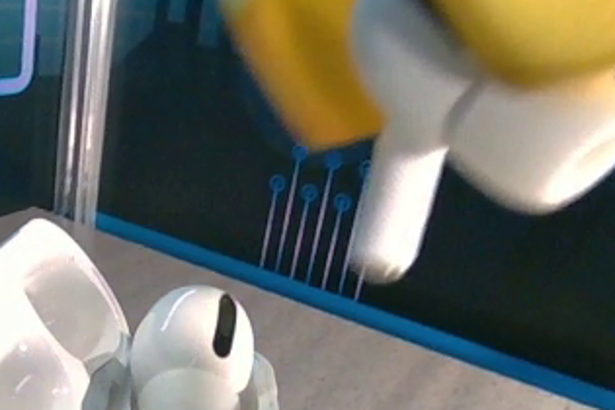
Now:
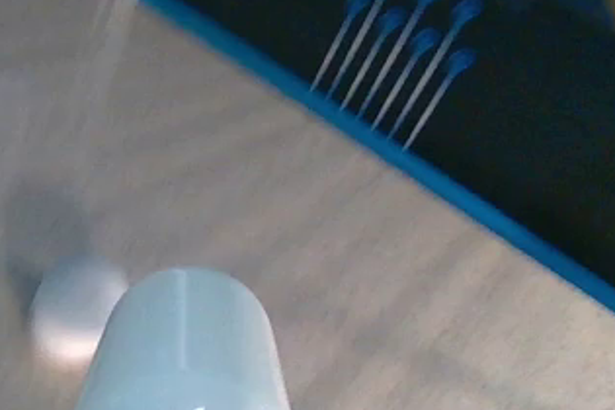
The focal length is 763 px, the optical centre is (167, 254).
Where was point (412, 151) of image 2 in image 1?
[362, 302]
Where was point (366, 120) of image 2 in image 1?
[314, 283]
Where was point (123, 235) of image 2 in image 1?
out of view
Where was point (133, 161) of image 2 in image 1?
hidden
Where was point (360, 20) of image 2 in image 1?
[283, 199]
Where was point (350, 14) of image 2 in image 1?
[273, 197]
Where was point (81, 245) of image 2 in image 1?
out of view
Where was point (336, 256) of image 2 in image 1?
out of view
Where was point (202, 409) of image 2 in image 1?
moved
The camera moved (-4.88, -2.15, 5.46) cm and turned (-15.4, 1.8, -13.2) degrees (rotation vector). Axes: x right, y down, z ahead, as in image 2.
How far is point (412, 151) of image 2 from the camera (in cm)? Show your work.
In image 1: (362, 302)
Lens distortion: small
Corrected for the turn = (362, 302) rotated by (15.4, -1.8, 13.2) degrees = (346, 138)
Disparity in x = 346 - 412 = -66 px
Pixels from centre = 346 - 167 = 179 px
Depth = (focal length * move right - pixels from centre * move ahead) / disparity = (763 * (-4.88) - 179 * 5.46) / (-66) = (-3723.44 - 977.34) / (-66) = -4700.78 / (-66) = 71.2 cm
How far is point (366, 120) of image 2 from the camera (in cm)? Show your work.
In image 1: (314, 283)
Lens distortion: small
Corrected for the turn = (314, 283) rotated by (15.4, -1.8, 13.2) degrees = (305, 108)
Disparity in x = 305 - 366 = -61 px
Pixels from centre = 305 - 167 = 138 px
Depth = (focal length * move right - pixels from centre * move ahead) / disparity = (763 * (-4.88) - 138 * 5.46) / (-61) = (-3723.44 - 753.48) / (-61) = -4476.92 / (-61) = 73.4 cm
